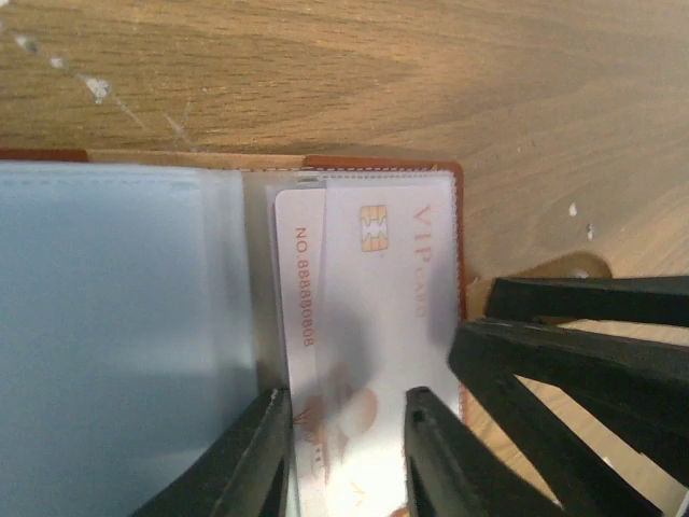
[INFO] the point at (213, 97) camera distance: 8.8 cm.
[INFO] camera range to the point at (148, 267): 7.3 cm.
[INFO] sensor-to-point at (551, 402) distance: 18.9 cm.
